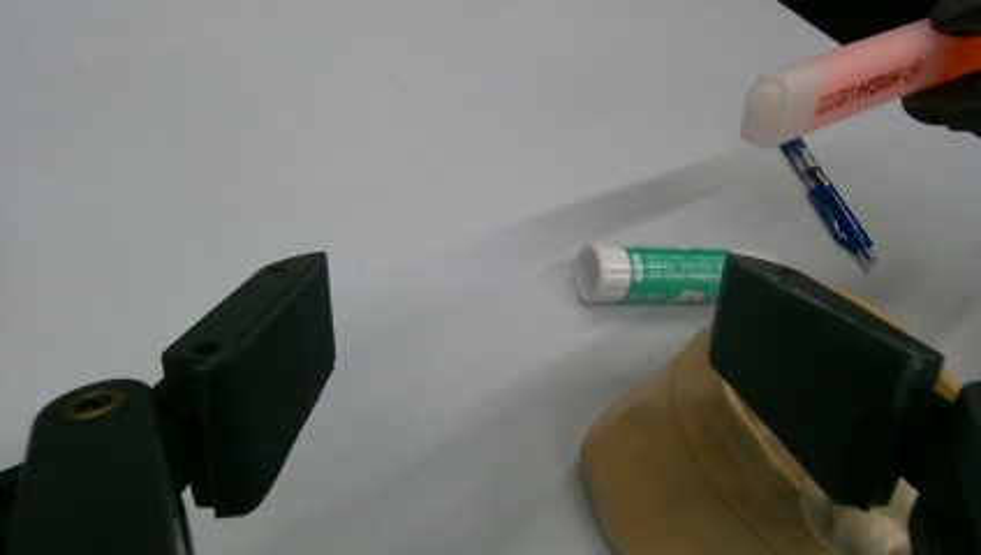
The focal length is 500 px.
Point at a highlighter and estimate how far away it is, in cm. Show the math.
Location: (827, 86)
Endpoints: (846, 47), (868, 108)
Size in the image = √((868 − 846)² + (108 − 47)²) = 65 px
Actual size ≈ 2.3 cm
Distance = focal length × actual size / size in the image = 500 × 2.3 / 65 = 17.7 cm
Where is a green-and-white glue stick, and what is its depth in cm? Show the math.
Location: (625, 274)
Endpoints: (652, 301), (653, 248)
Size in the image = √((653 − 652)² + (301 − 248)²) = 53 px
Actual size ≈ 2.3 cm
Distance = focal length × actual size / size in the image = 500 × 2.3 / 53 = 21.7 cm
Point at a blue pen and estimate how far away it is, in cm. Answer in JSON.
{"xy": [850, 237], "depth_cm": 29.5}
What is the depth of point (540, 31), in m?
0.36
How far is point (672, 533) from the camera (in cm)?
13.6
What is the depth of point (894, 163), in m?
0.38
